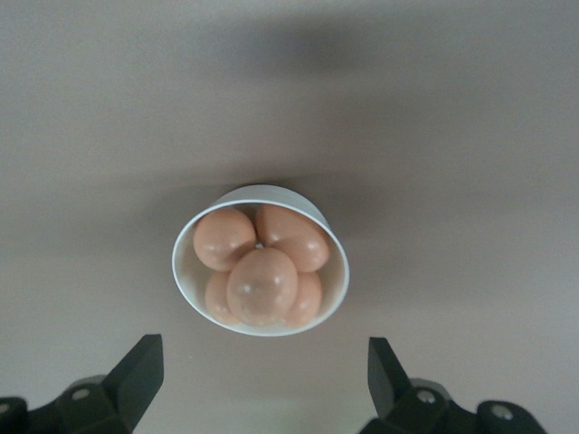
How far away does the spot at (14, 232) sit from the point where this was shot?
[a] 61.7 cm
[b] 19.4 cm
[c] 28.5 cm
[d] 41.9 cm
c
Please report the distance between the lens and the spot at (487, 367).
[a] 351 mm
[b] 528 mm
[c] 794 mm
a
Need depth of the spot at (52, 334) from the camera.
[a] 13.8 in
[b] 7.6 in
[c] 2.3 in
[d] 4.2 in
a
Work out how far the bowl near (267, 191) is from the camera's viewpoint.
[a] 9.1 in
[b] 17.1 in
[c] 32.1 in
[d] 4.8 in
a
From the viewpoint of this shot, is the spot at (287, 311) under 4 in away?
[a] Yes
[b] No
b
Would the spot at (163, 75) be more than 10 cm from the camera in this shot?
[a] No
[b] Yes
b
